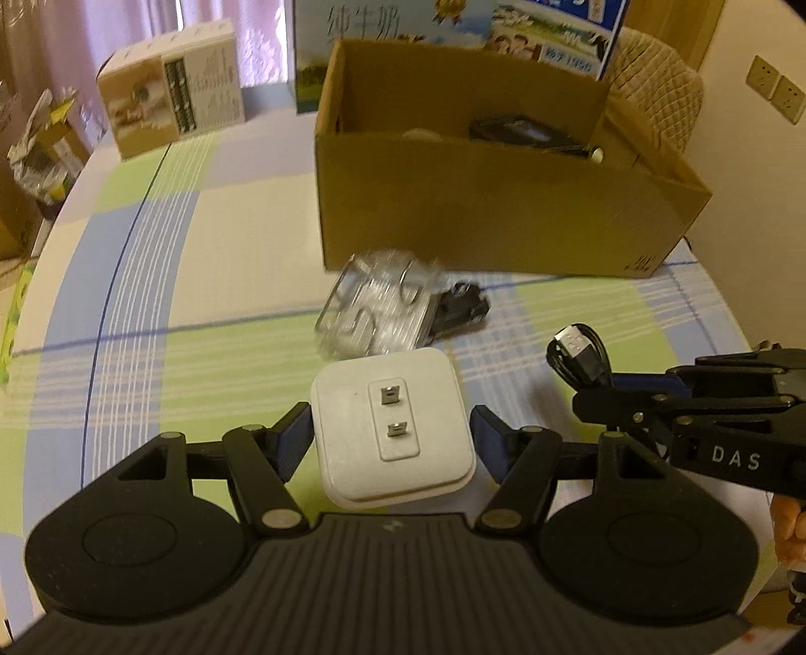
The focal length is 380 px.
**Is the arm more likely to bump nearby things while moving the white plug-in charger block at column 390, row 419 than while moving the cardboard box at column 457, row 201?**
no

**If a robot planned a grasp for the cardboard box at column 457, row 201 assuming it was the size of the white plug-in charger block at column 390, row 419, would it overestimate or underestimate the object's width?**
underestimate

